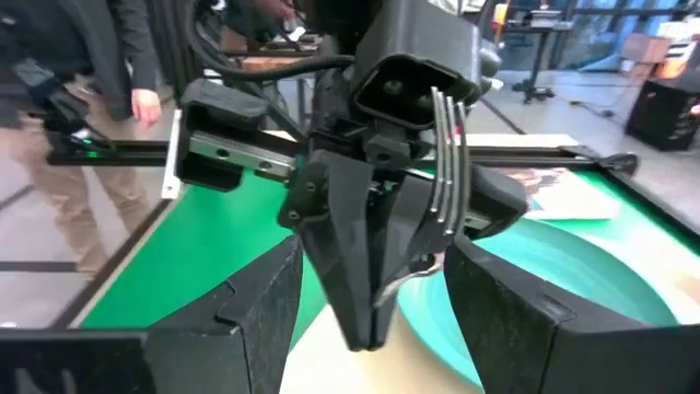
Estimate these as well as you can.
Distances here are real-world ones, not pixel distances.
**Checking: how far is the point at (648, 21) from the point at (46, 288)?**
606 centimetres.

**camera to the point at (46, 288) distance pls**
136 centimetres.

**Please report how much more distance separates the camera from the point at (669, 93) than from the point at (640, 328).**
258 centimetres.

**From the camera, how far is the point at (244, 113)?**
16 centimetres.

**What's the straight distance from the point at (669, 93) over to the point at (557, 76)?**
196 centimetres.

**Tell me the distance from the viewpoint to the point at (394, 216).**
15 centimetres.

**Please report the distance between the lens and the point at (557, 76).**
442 centimetres.

**What's the depth of the point at (648, 21) in this frame?**
421 centimetres.

